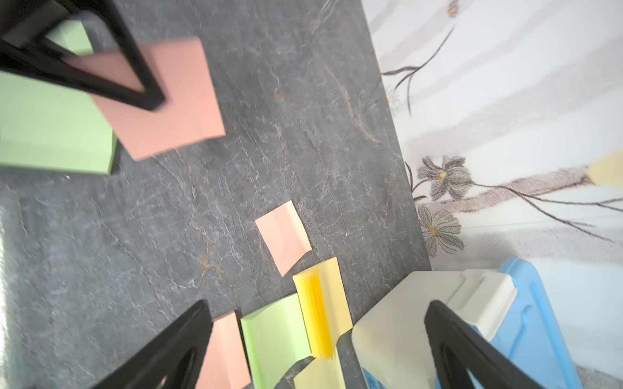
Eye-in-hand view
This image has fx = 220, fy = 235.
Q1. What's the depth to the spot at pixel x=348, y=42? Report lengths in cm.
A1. 48.6 centimeters

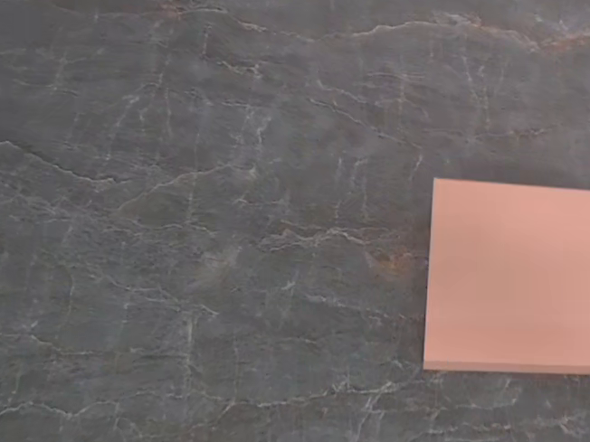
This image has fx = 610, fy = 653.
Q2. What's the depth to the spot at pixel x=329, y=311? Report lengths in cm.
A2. 27.6 centimeters

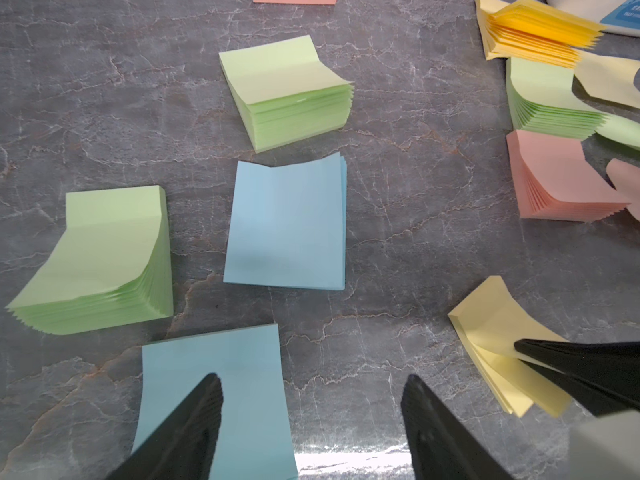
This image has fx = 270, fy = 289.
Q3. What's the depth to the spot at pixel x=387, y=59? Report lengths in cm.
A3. 24.4 centimeters

